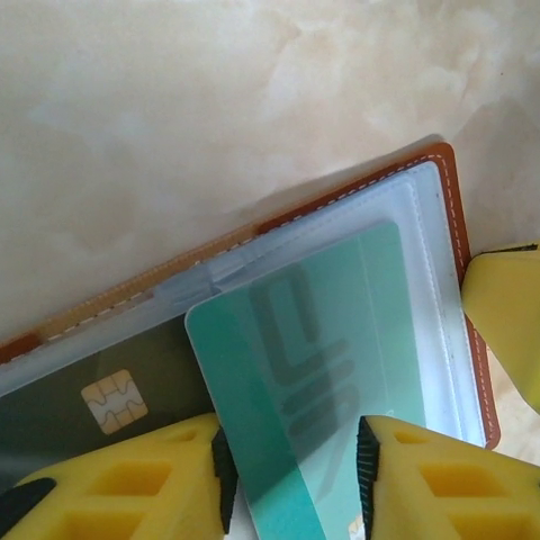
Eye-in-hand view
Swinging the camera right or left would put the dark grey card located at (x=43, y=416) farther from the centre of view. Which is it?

Right

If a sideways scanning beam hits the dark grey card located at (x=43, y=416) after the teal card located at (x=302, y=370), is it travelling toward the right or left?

Left

